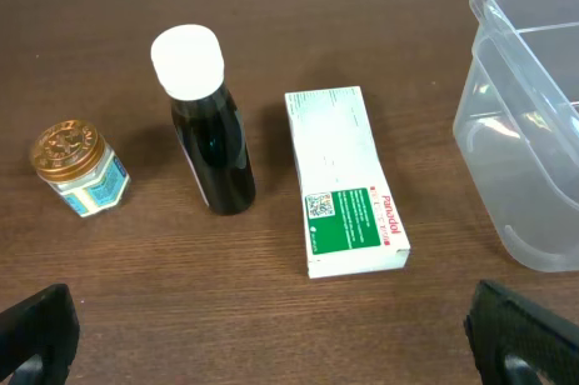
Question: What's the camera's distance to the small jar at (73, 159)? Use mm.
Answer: 224

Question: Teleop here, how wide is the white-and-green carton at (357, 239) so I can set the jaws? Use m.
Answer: 0.045

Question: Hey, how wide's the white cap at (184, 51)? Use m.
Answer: 0.028

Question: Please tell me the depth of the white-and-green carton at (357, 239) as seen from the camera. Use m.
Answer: 0.202

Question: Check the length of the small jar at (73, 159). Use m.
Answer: 0.058

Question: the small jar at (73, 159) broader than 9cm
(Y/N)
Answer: N

